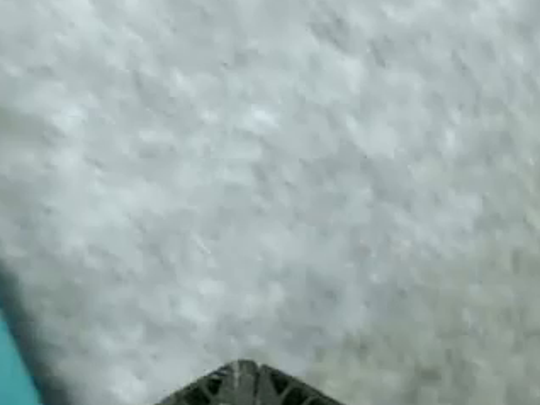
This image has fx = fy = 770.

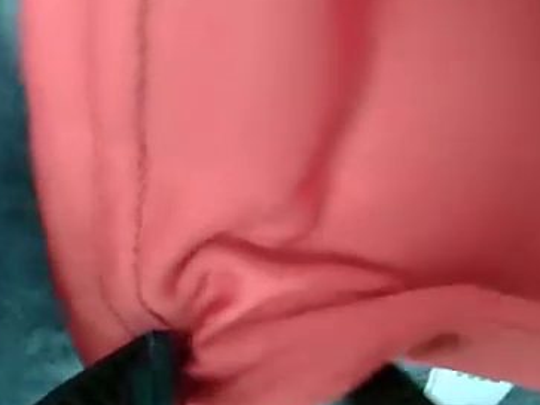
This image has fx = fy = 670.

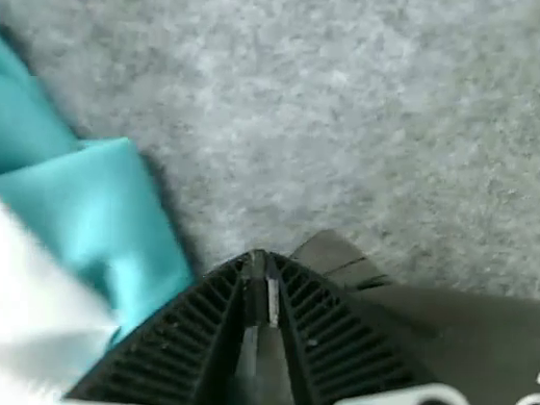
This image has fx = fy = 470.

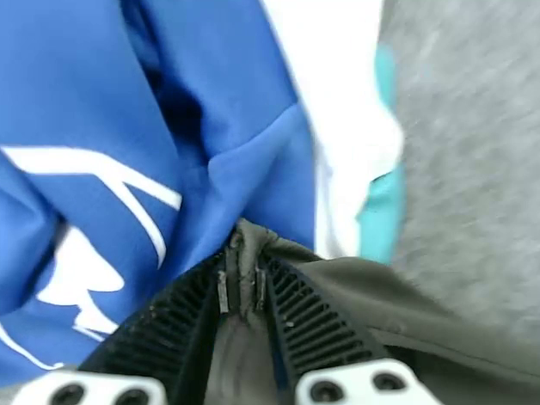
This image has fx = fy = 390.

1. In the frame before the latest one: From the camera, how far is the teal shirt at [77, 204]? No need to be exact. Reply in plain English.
The depth of the teal shirt at [77, 204] is 108 millimeters.
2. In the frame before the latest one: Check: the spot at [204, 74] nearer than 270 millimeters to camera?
yes
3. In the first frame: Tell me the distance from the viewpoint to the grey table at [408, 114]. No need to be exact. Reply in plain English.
The range from the camera to the grey table at [408, 114] is 135 millimeters.
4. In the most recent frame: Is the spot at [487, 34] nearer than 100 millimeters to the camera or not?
no
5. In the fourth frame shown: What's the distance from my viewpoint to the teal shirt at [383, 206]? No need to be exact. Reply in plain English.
The distance from the camera to the teal shirt at [383, 206] is 139 millimeters.
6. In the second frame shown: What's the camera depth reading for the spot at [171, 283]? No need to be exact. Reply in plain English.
The camera sees the spot at [171, 283] at a depth of 128 millimeters.
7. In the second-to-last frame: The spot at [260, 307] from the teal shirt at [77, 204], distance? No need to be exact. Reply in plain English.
The Euclidean distance from the spot at [260, 307] to the teal shirt at [77, 204] measures 49 millimeters.
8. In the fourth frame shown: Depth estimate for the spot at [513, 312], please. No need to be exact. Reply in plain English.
The z-distance from the camera to the spot at [513, 312] is 188 millimeters.
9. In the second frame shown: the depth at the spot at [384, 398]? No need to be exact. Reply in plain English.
Measured from the camera, the spot at [384, 398] is 107 millimeters away.
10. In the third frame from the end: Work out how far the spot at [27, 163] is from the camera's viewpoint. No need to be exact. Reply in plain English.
The spot at [27, 163] sits 129 millimeters from the camera.
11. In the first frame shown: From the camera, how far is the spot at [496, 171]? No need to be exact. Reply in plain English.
The distance from the camera to the spot at [496, 171] is 134 millimeters.
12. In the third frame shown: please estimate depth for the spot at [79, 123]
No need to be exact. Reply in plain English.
Seen from the camera, the spot at [79, 123] lies at a depth of 118 millimeters.
